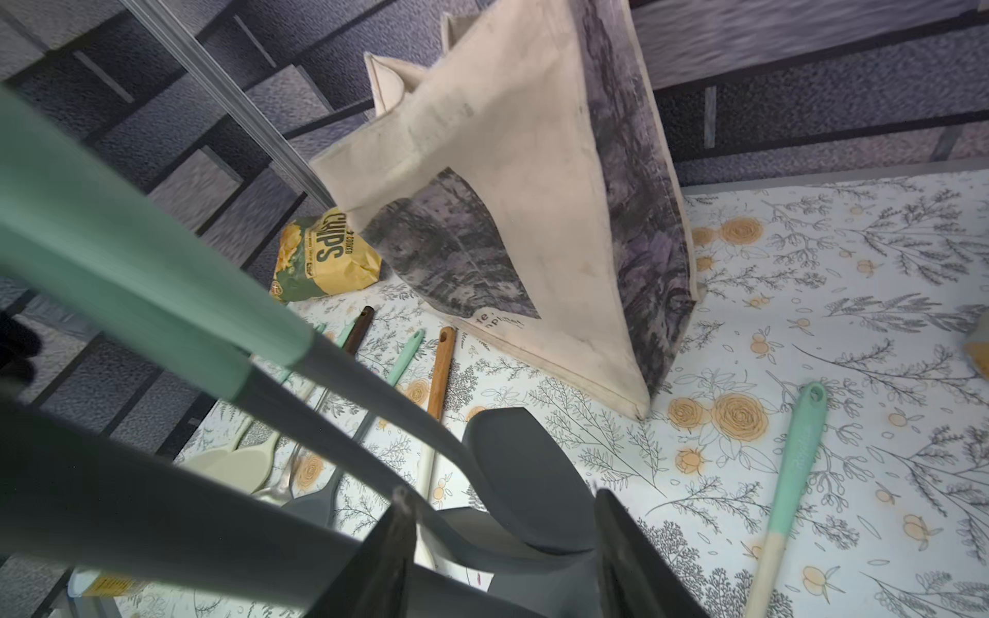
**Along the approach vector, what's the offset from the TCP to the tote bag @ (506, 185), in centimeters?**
18.6 centimeters

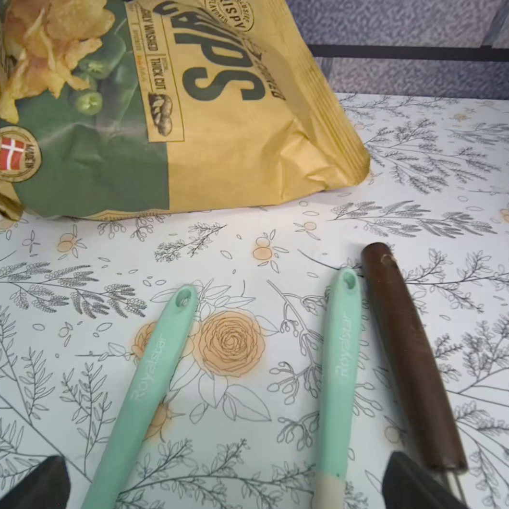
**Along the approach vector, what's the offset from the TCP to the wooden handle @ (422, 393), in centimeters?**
4.6 centimeters

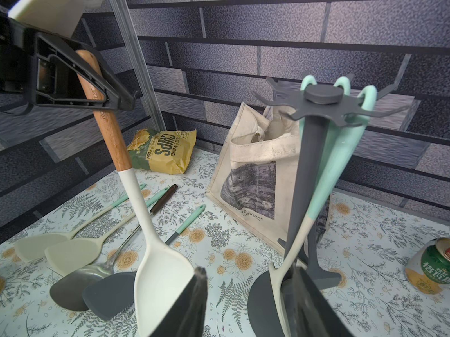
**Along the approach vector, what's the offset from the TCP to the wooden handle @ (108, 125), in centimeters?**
15.8 centimeters

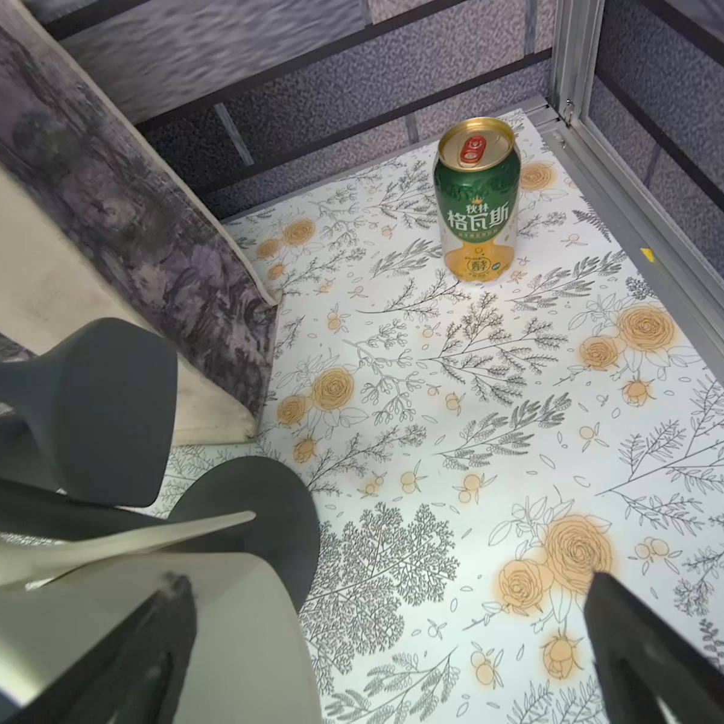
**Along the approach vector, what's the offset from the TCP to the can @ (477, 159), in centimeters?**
26.2 centimeters

